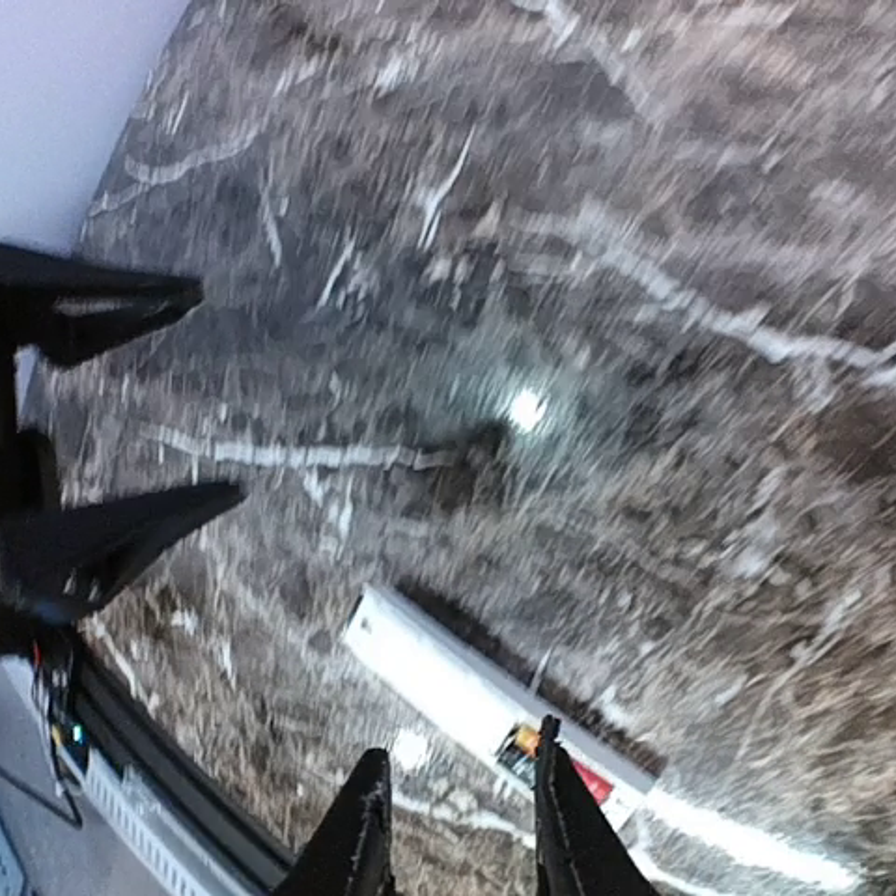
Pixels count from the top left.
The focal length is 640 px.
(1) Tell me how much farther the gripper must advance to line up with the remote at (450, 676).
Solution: Approximately 12 centimeters.
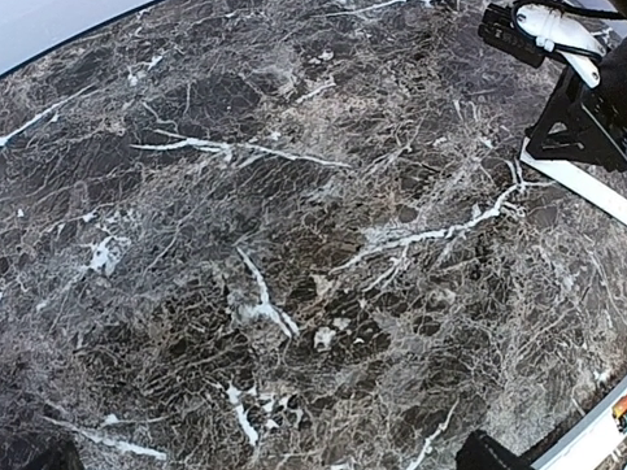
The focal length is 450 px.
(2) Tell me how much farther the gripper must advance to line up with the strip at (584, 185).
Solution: Approximately 26 centimeters.
